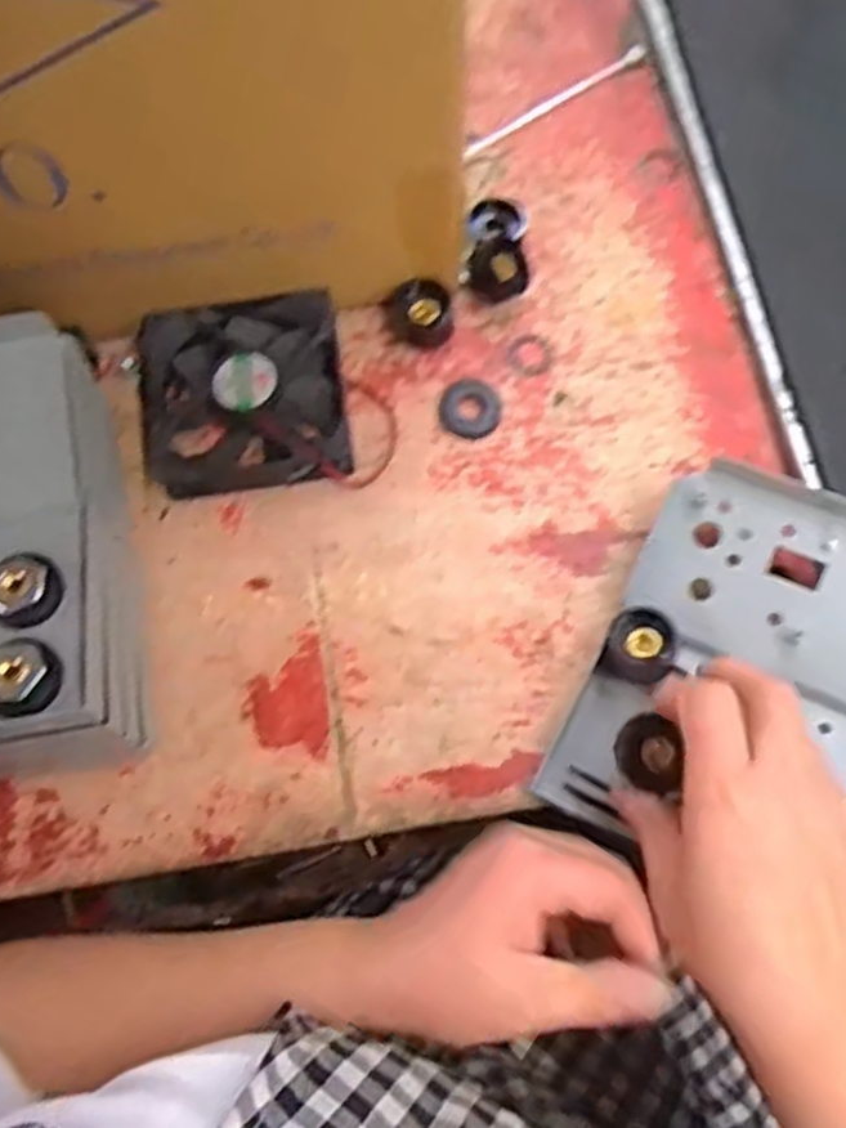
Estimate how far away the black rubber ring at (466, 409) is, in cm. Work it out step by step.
Opposite edges: (437, 409), (502, 409)
Actual size ≈ 3.2 cm
Apparent size = 502 − 437 = 65 px
Focal length ≈ 970 px
Depth = focal length × actual size ÷ apparent size = 970 × 3.2 ÷ 65 = 47.8 cm
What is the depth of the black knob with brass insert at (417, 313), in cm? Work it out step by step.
Opposite edges: (381, 306), (453, 306)
Actual size ≈ 3.6 cm
Apparent size = 453 − 381 = 72 px
Depth = focal length × actual size ÷ apparent size = 970 × 3.6 ÷ 72 = 48.5 cm
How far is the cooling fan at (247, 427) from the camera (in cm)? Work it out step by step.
Opposite edges: (140, 408), (344, 381)
Actual size ≈ 10.0 cm
Apparent size = √((344 − 140)² + (408 − 381)²) = 206 px
Depth = focal length × actual size ÷ apparent size = 970 × 10.0 ÷ 206 = 47.1 cm
